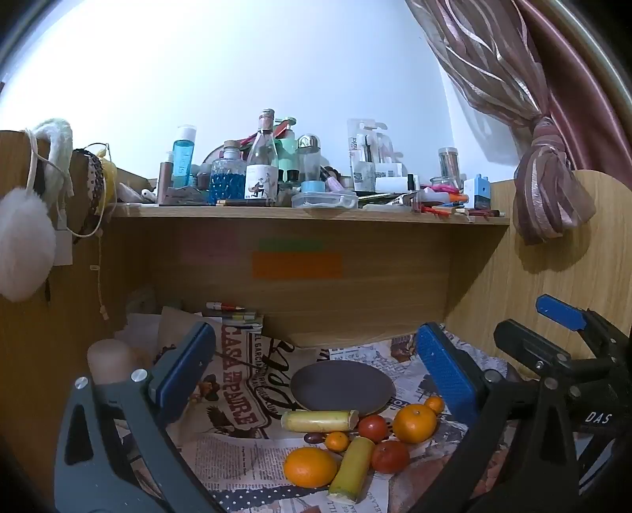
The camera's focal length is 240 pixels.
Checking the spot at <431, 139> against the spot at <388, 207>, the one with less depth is the spot at <388, 207>.
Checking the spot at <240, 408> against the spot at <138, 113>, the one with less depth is the spot at <240, 408>.
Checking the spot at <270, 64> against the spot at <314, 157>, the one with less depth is the spot at <314, 157>.
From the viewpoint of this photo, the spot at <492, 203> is 435 millimeters away.
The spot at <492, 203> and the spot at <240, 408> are 659 millimeters apart.
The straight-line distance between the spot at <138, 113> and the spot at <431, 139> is 829 millimeters.
